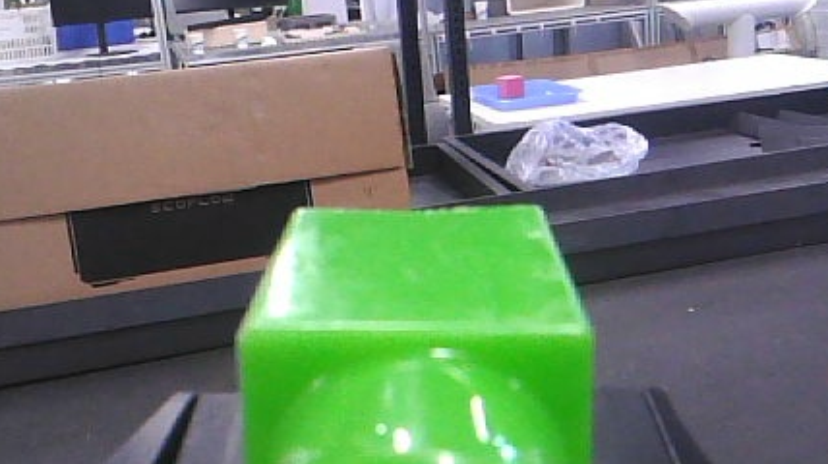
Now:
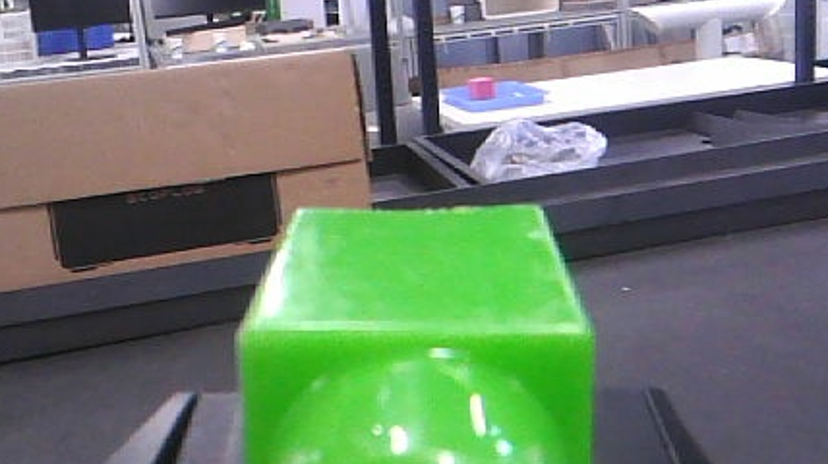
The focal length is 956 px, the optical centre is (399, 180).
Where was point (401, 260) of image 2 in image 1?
moved
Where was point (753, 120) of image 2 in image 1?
[800, 122]
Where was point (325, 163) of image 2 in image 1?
[364, 170]
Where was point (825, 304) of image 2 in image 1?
out of view
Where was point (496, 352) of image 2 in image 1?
moved
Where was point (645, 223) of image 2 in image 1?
[704, 235]
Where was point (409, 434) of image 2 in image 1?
moved
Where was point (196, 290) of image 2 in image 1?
[224, 306]
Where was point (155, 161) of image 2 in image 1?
[182, 167]
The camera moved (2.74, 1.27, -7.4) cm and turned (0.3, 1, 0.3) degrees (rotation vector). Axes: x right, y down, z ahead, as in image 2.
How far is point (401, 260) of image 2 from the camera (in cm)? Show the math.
In image 1: it moved, so can't triangulate
Depth by eye: about 10.3 cm
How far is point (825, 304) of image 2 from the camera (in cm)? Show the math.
In image 1: out of view, so can't triangulate
Depth by eye: about 95.1 cm
